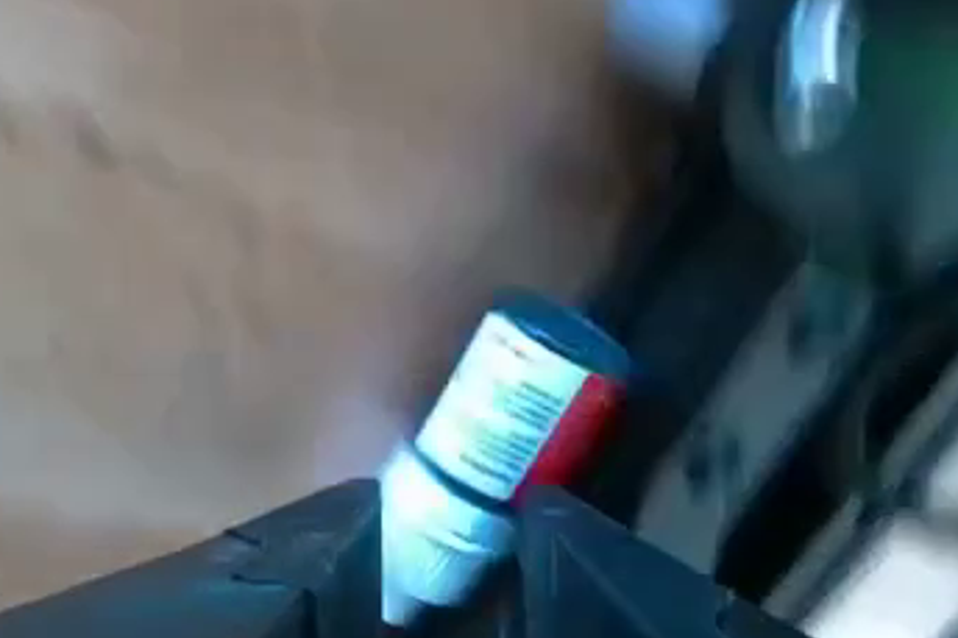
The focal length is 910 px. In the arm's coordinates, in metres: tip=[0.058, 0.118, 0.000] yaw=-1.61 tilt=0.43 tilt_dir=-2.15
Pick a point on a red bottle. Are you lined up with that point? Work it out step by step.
Red bottle: at (541, 405)
Spot straight below the gripper: (462, 516)
Error right in the picture ~ 0.009 m
Error up in the picture ~ 0.014 m
Picture right, in the arm's axes = (cos(yaw), sin(yaw)) = (cos(-1.61), sin(-1.61)) = (-0.039, -0.999)
Picture up, in the arm's axes = (-sin(yaw), cos(yaw)) = (0.999, -0.039)
Move = error right * picture right + error up * picture up = 0.009 * (-0.039, -0.999) + 0.014 * (0.999, -0.039) = (0.014, -0.010) m
Target = tip + move = (0.058, 0.118) + (0.014, -0.010) = (0.072, 0.108) m
Distance to move = sqrt(0.014**2 + (-0.010)**2) = 0.017 m
Lined up (within 0.02 m)? 0.017 < 0.02, so yes
